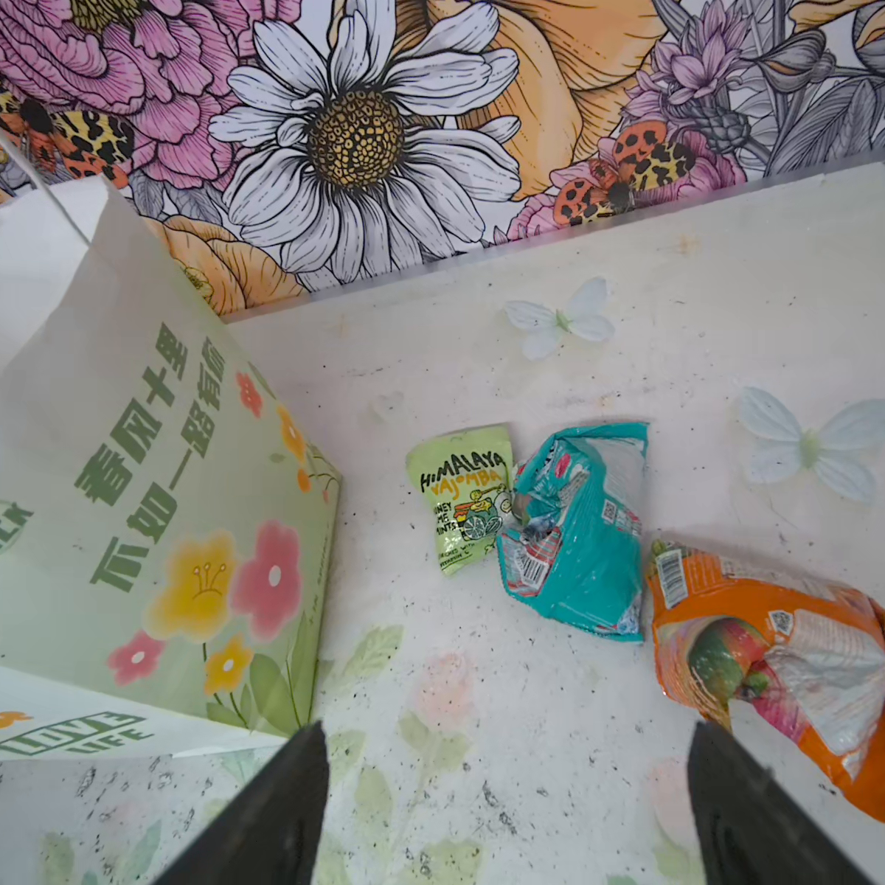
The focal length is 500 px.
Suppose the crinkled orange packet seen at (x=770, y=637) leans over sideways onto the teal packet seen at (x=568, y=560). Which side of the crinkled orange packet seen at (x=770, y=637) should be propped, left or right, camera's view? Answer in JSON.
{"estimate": "left"}
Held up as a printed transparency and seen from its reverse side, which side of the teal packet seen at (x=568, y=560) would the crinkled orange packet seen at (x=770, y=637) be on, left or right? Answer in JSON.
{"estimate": "left"}
